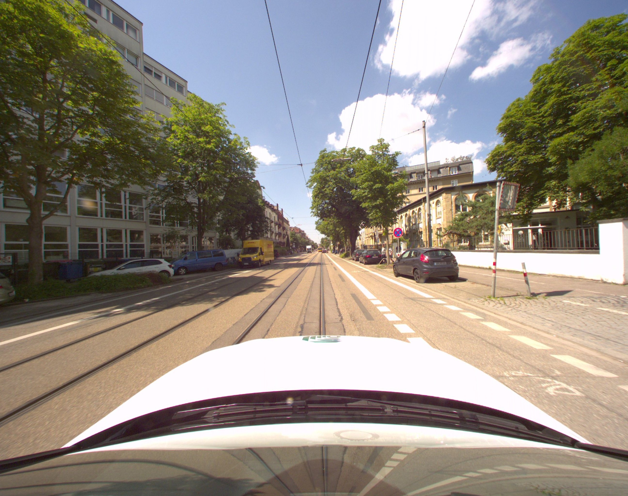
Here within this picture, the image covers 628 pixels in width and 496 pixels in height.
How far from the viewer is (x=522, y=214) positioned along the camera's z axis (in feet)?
61.3

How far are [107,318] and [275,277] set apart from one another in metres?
8.04

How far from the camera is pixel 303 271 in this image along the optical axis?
16.8m

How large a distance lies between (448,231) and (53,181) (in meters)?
25.3

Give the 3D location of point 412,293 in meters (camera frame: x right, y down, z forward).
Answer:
(3.08, 1.53, 7.69)

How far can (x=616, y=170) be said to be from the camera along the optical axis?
11296 millimetres

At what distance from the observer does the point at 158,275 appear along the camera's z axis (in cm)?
1287

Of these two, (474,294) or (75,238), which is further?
(75,238)

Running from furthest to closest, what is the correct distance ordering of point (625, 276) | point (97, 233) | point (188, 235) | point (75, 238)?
point (188, 235), point (97, 233), point (75, 238), point (625, 276)

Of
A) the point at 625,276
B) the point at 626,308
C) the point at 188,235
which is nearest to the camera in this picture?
the point at 626,308

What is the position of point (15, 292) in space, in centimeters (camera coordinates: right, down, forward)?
(-1025, 154, 796)

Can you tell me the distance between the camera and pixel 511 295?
671 cm

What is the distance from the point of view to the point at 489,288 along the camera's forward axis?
771cm

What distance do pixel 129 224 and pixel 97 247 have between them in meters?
3.28

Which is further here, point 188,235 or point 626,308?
point 188,235

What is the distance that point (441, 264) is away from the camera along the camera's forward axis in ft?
30.7

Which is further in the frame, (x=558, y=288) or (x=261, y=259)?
(x=261, y=259)

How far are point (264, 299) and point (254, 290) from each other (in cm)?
169

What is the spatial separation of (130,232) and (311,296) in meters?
26.3

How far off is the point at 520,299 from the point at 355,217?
2452 cm

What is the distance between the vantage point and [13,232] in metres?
19.7

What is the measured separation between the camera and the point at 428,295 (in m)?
7.37

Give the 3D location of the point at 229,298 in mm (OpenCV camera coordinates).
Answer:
(-2963, 1713, 7847)
